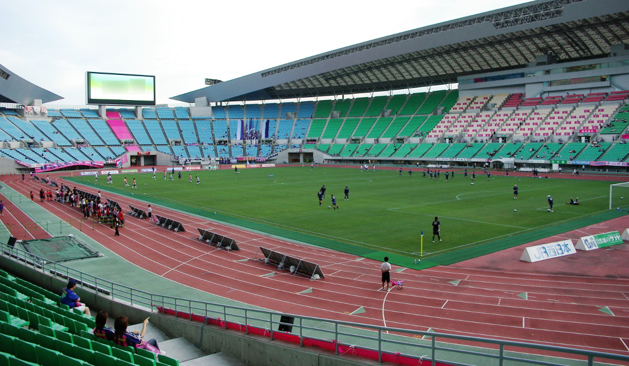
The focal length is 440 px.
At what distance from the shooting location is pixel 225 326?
30.8 ft

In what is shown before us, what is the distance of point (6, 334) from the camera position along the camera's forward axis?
7090 millimetres

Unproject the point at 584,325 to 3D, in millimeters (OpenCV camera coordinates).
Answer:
(7152, 3777, 11703)

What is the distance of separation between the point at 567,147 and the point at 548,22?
17920mm

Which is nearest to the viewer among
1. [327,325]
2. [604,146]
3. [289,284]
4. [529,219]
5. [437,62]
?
[327,325]

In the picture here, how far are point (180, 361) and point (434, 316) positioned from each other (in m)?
7.28

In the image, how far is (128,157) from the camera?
79500 millimetres

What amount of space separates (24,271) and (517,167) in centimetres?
6202

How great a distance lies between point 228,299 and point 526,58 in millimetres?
70322

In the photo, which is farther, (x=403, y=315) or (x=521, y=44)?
(x=521, y=44)

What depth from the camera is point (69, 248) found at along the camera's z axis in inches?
801

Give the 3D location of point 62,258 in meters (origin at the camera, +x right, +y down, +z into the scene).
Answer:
(-10.76, 3.21, 18.89)

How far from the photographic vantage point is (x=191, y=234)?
960 inches

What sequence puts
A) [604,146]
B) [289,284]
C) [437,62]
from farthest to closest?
1. [437,62]
2. [604,146]
3. [289,284]

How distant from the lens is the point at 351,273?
1706 cm

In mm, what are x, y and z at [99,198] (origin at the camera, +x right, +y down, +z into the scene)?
(-14928, 1090, 30656)

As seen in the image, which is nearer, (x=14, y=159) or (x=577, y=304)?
(x=577, y=304)

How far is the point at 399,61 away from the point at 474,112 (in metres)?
16.5

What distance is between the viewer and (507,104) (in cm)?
7488

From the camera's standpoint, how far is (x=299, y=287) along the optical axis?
15539mm

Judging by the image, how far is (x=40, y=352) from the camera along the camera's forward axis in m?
6.24

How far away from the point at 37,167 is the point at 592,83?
276 ft

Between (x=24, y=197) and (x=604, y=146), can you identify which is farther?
(x=604, y=146)
